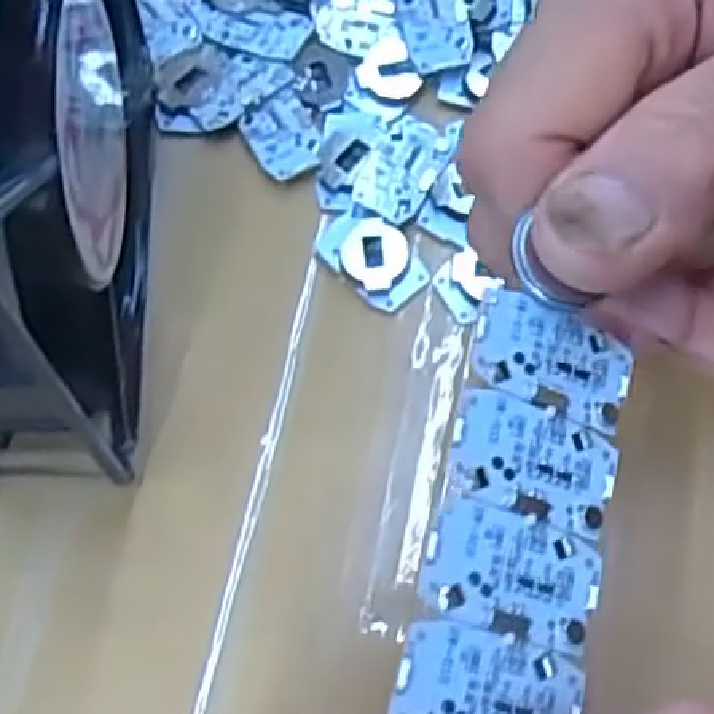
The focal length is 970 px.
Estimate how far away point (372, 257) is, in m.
0.249
